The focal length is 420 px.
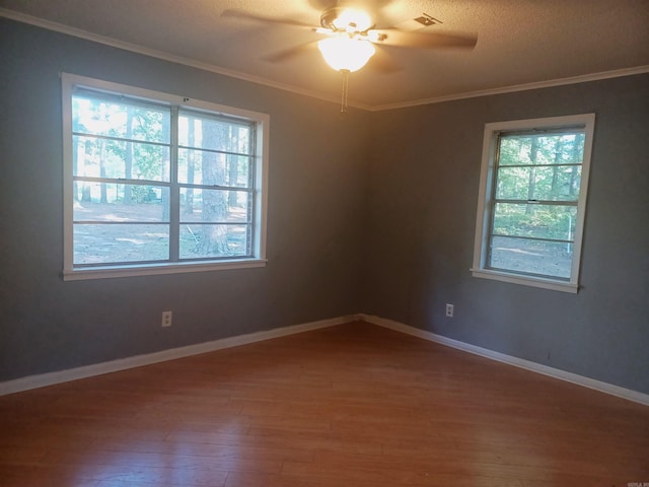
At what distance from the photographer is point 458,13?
2248 millimetres

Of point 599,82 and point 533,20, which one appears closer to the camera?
point 533,20

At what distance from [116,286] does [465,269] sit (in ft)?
9.83

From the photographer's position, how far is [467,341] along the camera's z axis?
158 inches

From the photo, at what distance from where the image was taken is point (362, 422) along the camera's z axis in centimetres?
262

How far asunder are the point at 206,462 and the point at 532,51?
123 inches

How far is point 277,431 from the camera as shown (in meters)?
2.48

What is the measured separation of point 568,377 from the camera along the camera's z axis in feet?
11.1

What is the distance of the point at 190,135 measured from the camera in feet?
11.4

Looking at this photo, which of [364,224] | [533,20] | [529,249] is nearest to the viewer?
[533,20]

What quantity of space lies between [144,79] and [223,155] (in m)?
0.85

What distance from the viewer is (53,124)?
278 centimetres

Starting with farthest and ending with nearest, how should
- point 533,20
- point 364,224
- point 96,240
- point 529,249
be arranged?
point 364,224 → point 529,249 → point 96,240 → point 533,20

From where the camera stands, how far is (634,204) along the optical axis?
305 centimetres

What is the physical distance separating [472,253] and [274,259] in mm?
1851

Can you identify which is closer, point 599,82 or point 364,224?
point 599,82

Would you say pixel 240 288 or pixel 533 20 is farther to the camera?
pixel 240 288

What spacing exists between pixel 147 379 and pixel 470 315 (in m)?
2.82

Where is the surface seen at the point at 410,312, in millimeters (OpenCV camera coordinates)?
(898, 728, 4441)

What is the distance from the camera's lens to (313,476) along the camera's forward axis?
6.87ft

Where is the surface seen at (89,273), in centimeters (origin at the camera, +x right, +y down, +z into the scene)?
(-166, 21, 300)

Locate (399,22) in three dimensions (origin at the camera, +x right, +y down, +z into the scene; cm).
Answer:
(42, -125, 240)

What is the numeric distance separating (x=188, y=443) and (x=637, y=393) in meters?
3.11
